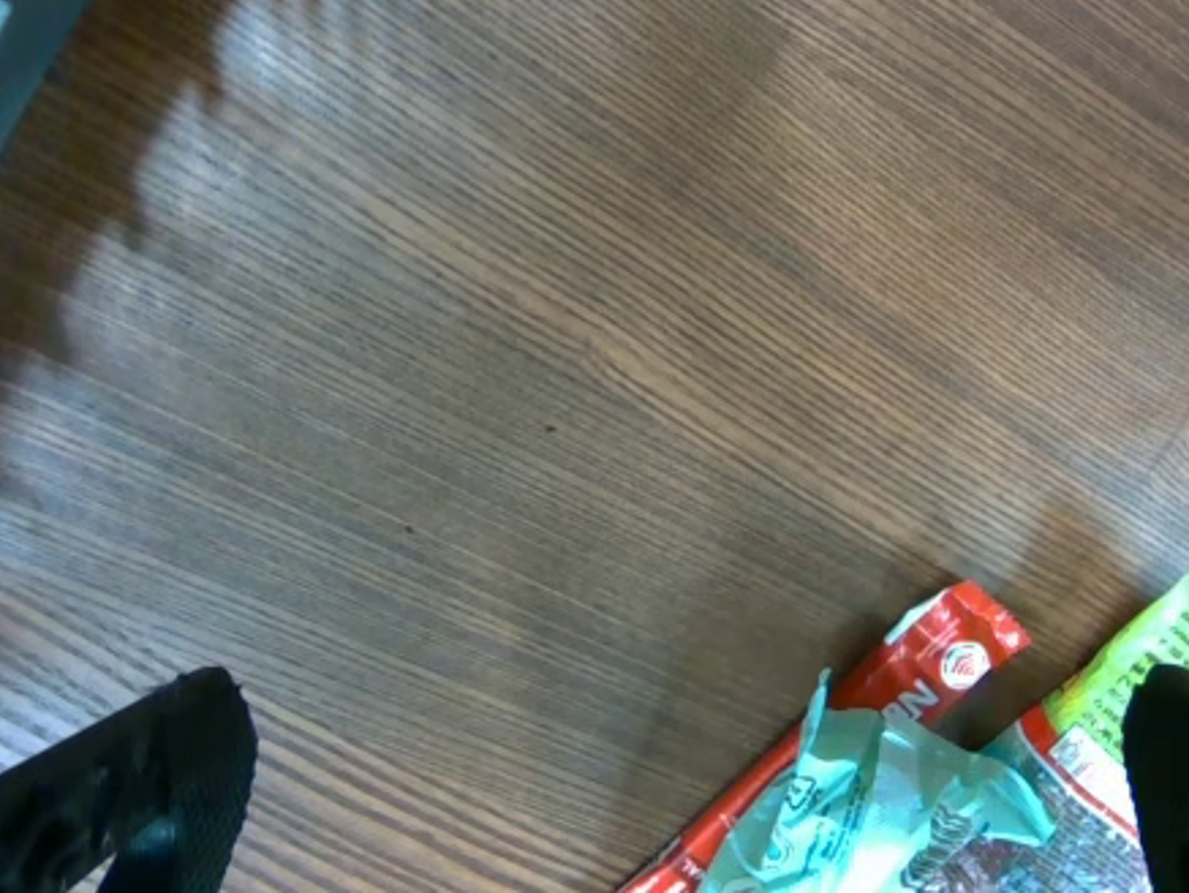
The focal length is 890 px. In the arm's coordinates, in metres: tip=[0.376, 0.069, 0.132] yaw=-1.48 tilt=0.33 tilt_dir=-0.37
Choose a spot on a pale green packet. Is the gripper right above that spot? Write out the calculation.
Pale green packet: pixel (888, 796)
Going straight down, the gripper lands at: (609, 442)
Error right in the image ≈ 0.065 m
Error up in the image ≈ -0.080 m
Image right, in the arm's axes = (cos(yaw), sin(yaw)) = (cos(-1.48), sin(-1.48)) = (0.091, -0.996)
Image up, in the arm's axes = (-sin(yaw), cos(yaw)) = (0.996, 0.091)
Move = error right * image right + error up * image up = 0.065 * (0.091, -0.996) + (-0.080) * (0.996, 0.091) = (-0.074, -0.072) m
New position = tip + move = (0.376, 0.069) + (-0.074, -0.072) = (0.302, -0.003) m
Distance to move = sqrt((-0.074)^2 + (-0.072)^2) = 0.103 m
Lined up (within 0.02 m)? 0.103 >= 0.02, so no
